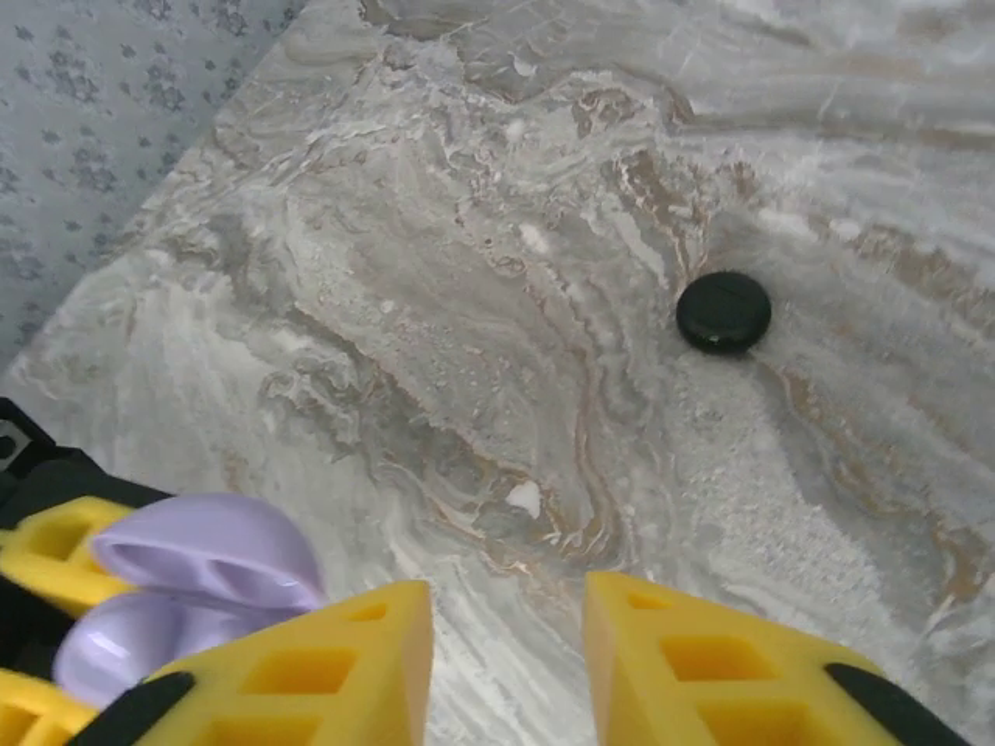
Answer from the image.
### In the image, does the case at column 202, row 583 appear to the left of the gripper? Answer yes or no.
yes

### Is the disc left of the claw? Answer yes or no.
no

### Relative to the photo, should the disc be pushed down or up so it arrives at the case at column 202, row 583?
down

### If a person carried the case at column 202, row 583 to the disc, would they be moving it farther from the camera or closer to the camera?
farther

